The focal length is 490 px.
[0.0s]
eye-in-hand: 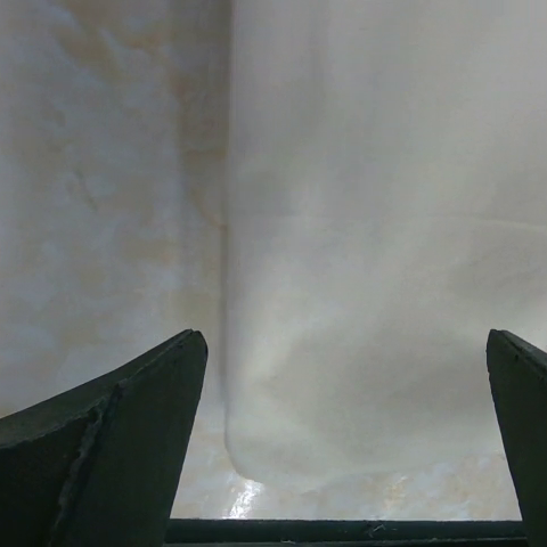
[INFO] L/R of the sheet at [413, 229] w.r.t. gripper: right
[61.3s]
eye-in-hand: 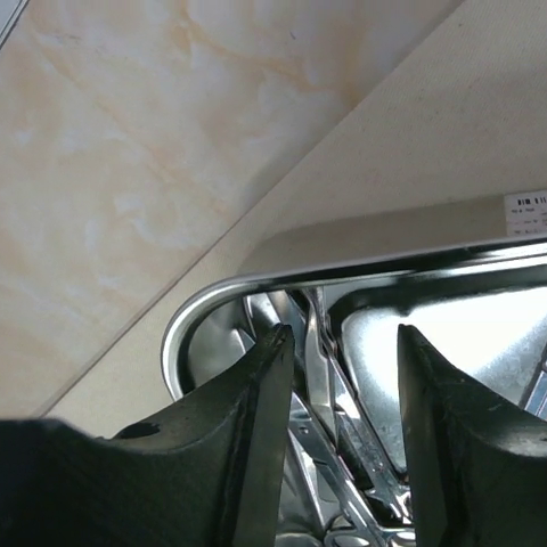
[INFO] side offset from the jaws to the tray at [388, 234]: 12 millimeters to the right
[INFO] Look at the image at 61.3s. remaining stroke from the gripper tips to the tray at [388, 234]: 16 millimeters
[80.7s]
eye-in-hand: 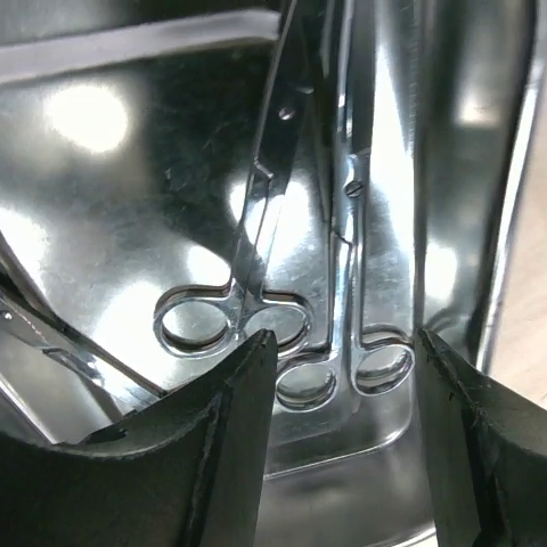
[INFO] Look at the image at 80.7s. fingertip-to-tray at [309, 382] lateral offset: 13 millimeters to the left
